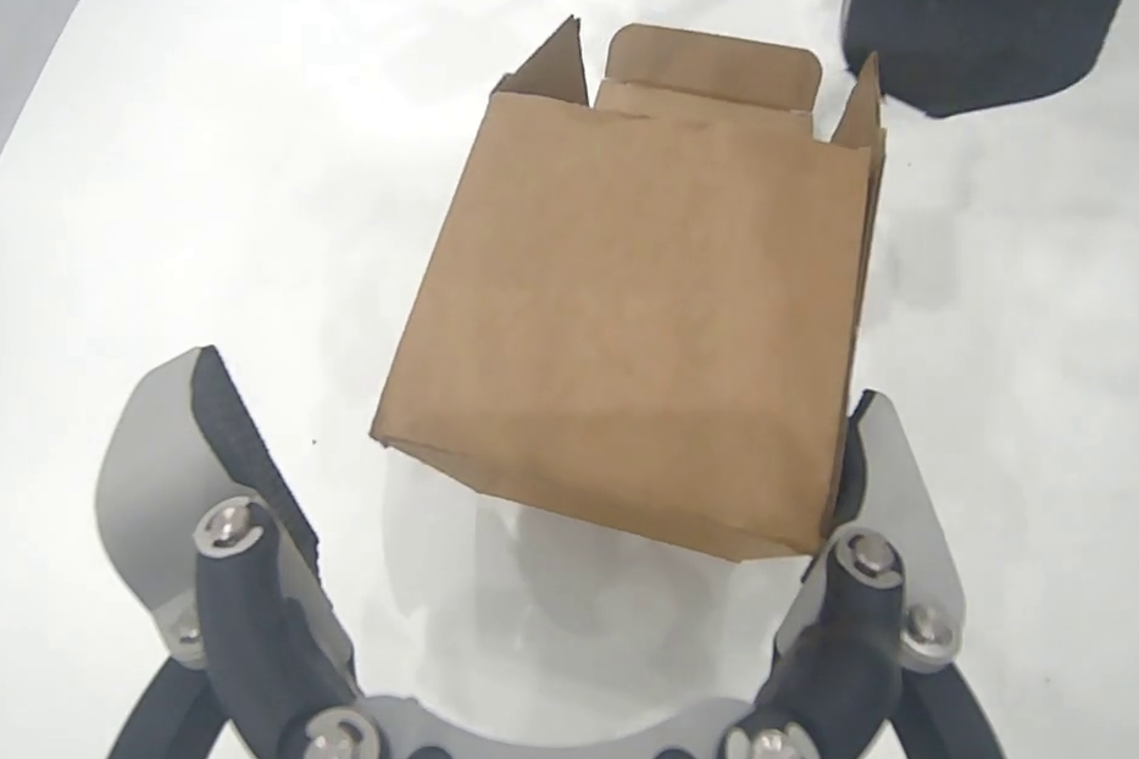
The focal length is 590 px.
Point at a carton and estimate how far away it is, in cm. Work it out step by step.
Location: (640, 321)
Opposite edges: (446, 217), (857, 329)
Size in pixels = √((857 - 446)² + (329 - 217)²) = 426 px
True size ≈ 7.9 cm
Depth = focal length × true size / size in pixels = 590 × 7.9 / 426 = 10.9 cm
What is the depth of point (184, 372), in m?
0.09
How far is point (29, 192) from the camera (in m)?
0.24
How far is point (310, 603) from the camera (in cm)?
7.9
